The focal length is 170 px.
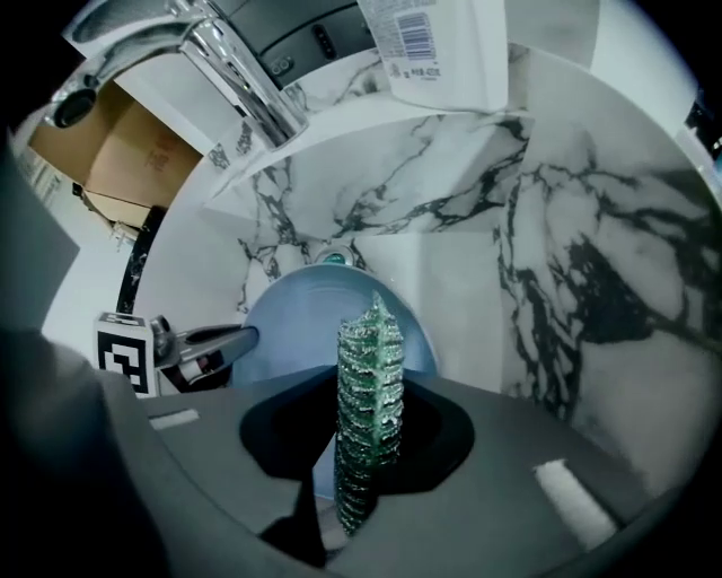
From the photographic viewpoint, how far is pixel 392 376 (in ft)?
0.229

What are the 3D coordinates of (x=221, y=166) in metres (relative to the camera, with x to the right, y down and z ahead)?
(-0.226, -0.185, 0.194)

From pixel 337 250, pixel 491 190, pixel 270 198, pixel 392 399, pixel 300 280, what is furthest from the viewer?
pixel 337 250

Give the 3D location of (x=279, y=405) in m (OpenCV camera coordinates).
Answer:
(-0.032, 0.047, 0.052)

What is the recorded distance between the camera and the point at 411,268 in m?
0.184

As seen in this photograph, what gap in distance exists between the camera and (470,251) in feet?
0.539

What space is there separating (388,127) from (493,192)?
0.328 feet

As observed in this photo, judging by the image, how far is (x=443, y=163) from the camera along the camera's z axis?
10.1 cm

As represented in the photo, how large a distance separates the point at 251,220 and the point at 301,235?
0.078 m

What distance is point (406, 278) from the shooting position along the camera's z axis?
182 millimetres

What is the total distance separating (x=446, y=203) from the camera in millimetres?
140

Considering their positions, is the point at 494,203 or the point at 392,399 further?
the point at 494,203

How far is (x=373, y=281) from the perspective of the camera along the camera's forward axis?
0.518 feet

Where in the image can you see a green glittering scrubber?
[367, 384]

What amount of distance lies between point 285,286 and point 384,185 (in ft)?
0.533

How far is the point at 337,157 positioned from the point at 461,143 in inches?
3.47

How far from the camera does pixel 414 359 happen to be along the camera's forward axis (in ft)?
0.463

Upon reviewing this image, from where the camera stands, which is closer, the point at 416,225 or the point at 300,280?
the point at 416,225
